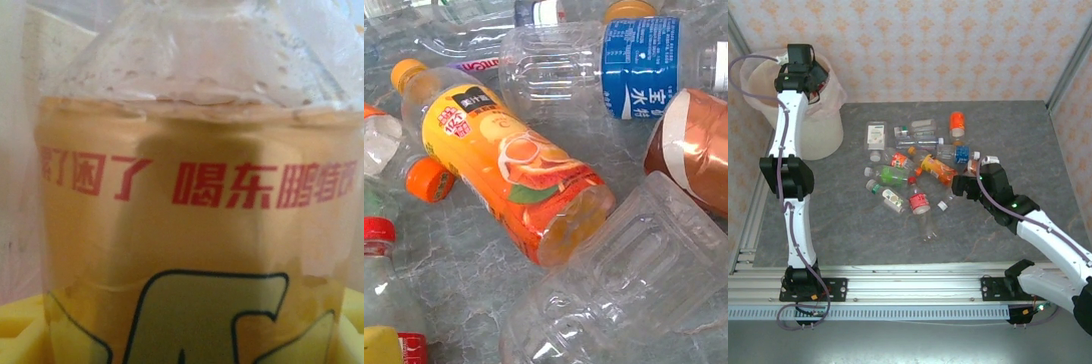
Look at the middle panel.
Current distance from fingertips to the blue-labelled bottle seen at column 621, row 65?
182 millimetres.

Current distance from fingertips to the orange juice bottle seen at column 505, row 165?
149 millimetres.

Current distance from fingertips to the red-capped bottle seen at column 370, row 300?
204 millimetres.

